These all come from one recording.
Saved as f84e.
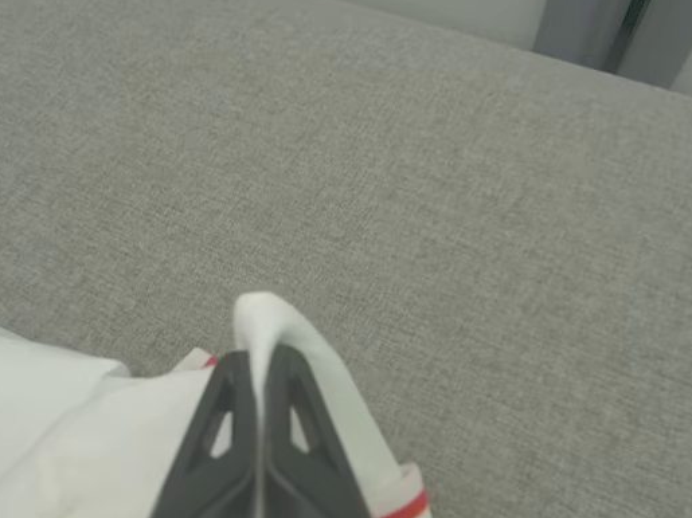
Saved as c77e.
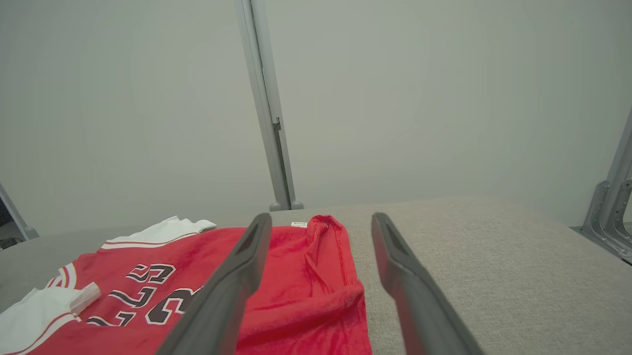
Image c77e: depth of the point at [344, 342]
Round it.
18cm
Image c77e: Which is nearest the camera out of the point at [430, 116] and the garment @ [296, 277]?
the garment @ [296, 277]
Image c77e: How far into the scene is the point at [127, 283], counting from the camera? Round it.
27cm
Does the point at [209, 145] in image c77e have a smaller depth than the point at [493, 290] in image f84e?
no
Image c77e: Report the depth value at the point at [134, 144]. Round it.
75cm
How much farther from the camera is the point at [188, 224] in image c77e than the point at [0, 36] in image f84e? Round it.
18cm
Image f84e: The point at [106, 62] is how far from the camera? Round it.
25cm
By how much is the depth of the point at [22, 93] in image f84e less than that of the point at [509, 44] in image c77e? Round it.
38cm
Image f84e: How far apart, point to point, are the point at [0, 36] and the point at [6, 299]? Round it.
13cm
